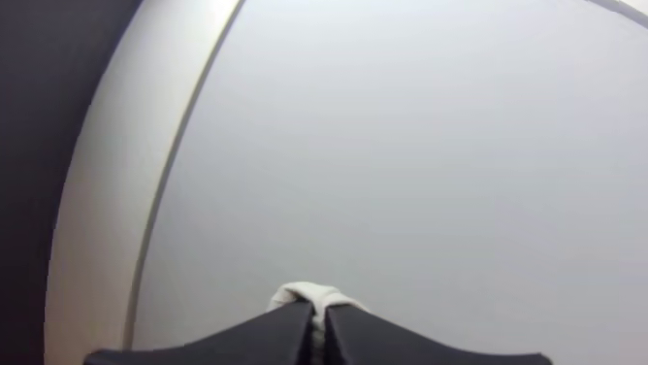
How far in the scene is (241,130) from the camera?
64.4 cm

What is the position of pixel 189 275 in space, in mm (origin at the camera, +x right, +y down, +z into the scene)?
(-273, 184, 623)

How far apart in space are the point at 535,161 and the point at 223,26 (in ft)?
2.40

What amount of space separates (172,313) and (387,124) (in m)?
0.57

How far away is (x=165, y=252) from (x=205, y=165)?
0.21 metres

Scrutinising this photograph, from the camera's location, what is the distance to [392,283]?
1.540 ft

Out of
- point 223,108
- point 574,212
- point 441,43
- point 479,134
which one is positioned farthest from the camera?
point 223,108

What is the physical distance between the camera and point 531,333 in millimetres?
371

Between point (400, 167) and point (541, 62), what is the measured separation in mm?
313

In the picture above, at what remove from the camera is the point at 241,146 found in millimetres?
636

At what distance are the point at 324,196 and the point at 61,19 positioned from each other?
3.434 feet

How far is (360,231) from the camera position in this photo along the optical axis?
0.51m

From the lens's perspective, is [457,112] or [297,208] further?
[297,208]

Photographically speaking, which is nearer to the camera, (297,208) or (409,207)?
(409,207)

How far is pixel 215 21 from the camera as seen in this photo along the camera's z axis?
763 millimetres

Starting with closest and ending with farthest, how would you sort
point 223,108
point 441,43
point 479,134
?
point 479,134 < point 441,43 < point 223,108

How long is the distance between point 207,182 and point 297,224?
0.748 ft

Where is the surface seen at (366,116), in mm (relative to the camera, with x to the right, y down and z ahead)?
(70, -111, 546)

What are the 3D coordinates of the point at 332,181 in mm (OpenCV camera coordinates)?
(13, -2, 545)

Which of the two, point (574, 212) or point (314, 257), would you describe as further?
point (314, 257)

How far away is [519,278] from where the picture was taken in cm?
39.6

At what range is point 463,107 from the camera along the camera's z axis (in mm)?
484

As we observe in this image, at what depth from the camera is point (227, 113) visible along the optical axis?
669 millimetres
